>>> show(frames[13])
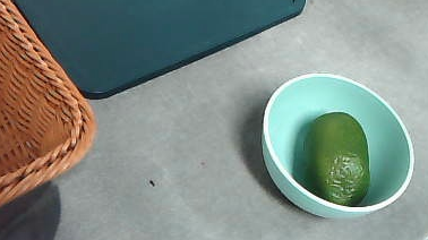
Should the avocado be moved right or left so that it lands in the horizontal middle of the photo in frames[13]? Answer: Left
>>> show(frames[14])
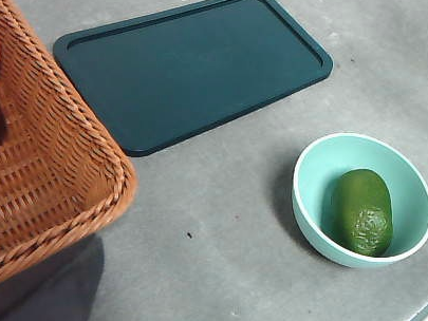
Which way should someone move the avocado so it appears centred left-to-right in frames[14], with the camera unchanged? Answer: Left
